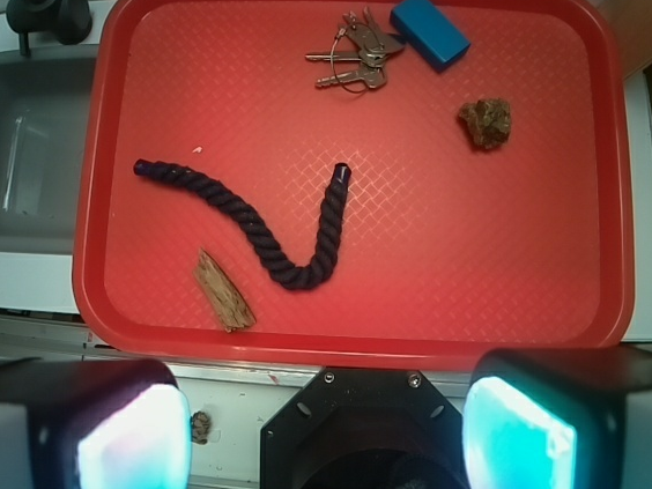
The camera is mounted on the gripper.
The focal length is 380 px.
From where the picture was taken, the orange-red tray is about 28.1 cm away.
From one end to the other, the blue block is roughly 6.4 cm.
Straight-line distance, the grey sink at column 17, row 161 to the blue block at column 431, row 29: 37.2 cm.
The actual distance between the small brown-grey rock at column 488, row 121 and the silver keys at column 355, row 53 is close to 11.6 cm.
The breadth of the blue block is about 3.5 cm.
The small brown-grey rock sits 27.0 cm from the camera.
